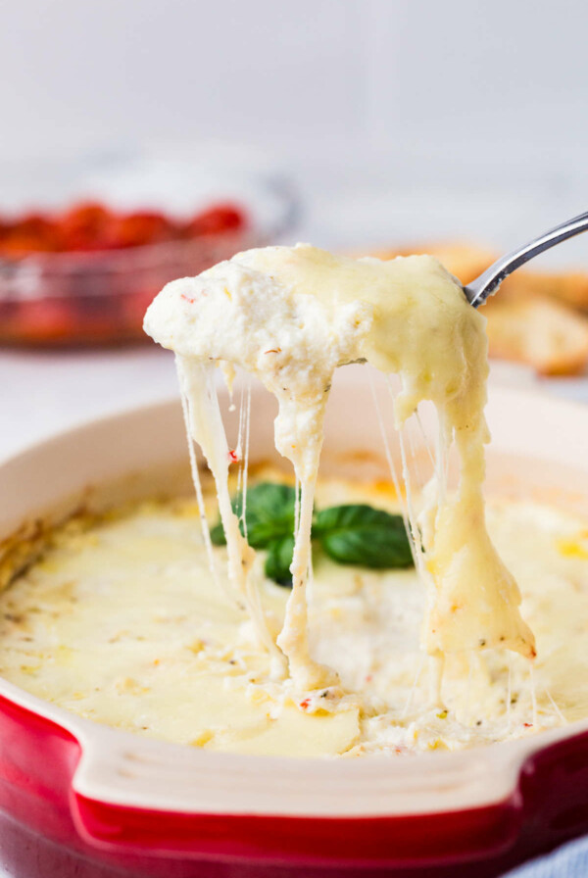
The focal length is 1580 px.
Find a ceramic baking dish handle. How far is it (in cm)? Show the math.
Location: (306, 816)
Opposite edges: (71, 797), (517, 816)
Size in the image = √((517 - 71)² + (816 - 797)²) = 446 px
Physical size ≈ 9.1 cm
Distance = focal length · physical size / size in the image = 1580 · 9.1 / 446 = 32.2 cm
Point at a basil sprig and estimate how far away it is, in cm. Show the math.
Location: (328, 531)
Opposite edges: (213, 527), (409, 545)
Size in the image = √((409 - 213)² + (545 - 527)²) = 197 px
Physical size ≈ 5.9 cm
Distance = focal length · physical size / size in the image = 1580 · 5.9 / 197 = 47.3 cm
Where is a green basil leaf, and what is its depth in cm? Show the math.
Location: (364, 537)
Opposite edges: (315, 522), (410, 551)
Size in the image = √((410 - 315)² + (551 - 522)²) = 99 px
Physical size ≈ 3.0 cm
Distance = focal length · physical size / size in the image = 1580 · 3.0 / 99 = 47.9 cm
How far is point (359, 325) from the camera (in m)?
0.371
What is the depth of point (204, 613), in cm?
44.7
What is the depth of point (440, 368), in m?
0.379
